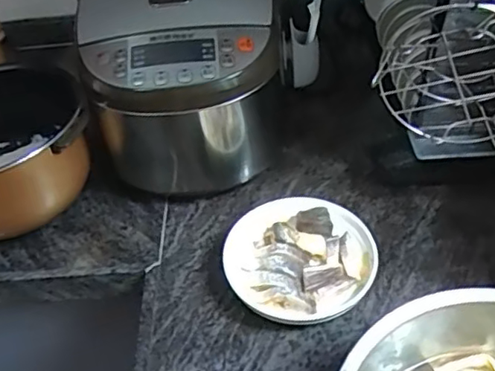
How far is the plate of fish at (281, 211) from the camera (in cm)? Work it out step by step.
Opposite edges: (221, 260), (378, 260)
Real size ≈ 18.2 cm
Size in pixels = 378 − 221 = 157 px
Focal length ≈ 580 px
Distance from the camera = focal length × real size ÷ size in pixels = 580 × 18.2 ÷ 157 = 67.2 cm
